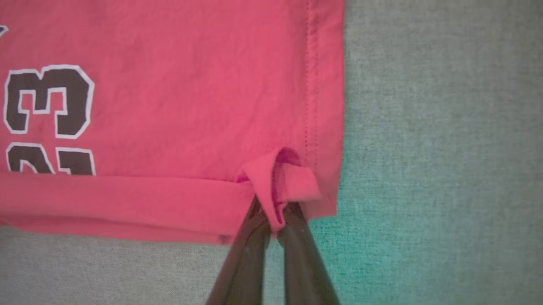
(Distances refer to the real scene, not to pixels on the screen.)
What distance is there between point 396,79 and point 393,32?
0.023m

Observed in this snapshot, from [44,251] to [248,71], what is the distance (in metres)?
0.196

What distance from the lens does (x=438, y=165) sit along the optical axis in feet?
0.330

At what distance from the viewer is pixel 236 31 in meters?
0.103

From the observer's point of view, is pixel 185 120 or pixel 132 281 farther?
pixel 132 281

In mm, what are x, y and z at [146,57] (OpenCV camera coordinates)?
(-68, -61, 111)

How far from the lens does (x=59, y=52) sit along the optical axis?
11.8 centimetres

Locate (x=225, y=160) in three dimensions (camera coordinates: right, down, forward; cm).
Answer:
(-2.4, -0.5, 11.0)

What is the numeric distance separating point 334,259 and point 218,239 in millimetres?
65

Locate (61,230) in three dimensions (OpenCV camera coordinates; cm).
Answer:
(-13.4, 3.9, 12.7)

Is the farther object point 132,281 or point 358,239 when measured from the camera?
point 132,281

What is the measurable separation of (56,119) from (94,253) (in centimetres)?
9.0

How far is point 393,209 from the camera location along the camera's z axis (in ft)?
0.347

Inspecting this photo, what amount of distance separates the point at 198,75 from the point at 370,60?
87 mm

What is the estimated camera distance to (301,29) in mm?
98

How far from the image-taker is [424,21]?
0.097m

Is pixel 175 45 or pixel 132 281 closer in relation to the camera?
pixel 175 45

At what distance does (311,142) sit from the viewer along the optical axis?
0.101 metres

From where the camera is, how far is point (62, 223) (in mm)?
126

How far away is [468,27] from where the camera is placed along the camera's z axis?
0.094 meters

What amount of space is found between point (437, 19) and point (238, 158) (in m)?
0.119
